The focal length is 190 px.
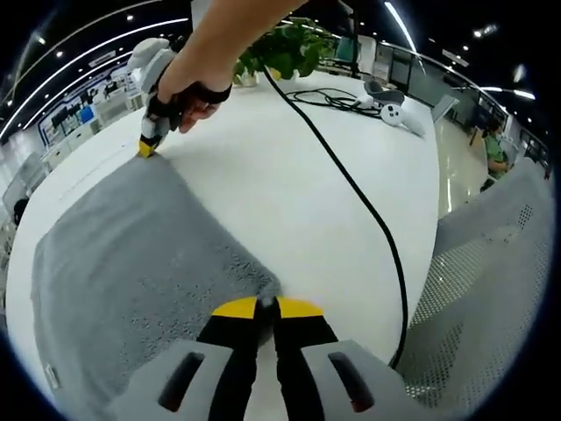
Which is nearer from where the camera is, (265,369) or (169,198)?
(265,369)

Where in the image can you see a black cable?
(372, 210)

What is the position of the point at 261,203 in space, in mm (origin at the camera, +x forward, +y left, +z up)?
(192, 14, 12)

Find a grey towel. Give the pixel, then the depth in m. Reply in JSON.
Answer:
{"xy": [131, 272], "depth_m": 0.126}

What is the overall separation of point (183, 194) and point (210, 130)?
0.20 m

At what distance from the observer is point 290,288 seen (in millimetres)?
133

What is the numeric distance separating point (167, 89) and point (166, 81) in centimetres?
1.2

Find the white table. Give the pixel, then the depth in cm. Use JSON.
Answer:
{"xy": [289, 193], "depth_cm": 20.2}

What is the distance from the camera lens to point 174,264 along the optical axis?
13.7 cm

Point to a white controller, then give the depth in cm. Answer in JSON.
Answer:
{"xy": [392, 114], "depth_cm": 36.2}

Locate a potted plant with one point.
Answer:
[289, 53]

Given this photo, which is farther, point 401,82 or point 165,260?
point 401,82

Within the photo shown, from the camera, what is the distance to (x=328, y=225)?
17.1 cm

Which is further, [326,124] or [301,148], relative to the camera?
[326,124]

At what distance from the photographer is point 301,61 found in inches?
16.59

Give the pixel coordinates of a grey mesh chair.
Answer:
(491, 272)

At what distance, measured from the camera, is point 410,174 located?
0.23m

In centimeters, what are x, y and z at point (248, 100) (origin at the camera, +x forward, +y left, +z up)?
(47.5, 8.0, 33.8)

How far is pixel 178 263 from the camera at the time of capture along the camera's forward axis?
0.14 m

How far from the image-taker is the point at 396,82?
3858 mm

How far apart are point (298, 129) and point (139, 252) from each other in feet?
1.02

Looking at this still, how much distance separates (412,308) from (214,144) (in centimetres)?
34.2

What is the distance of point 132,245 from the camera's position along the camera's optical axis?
5.68 inches
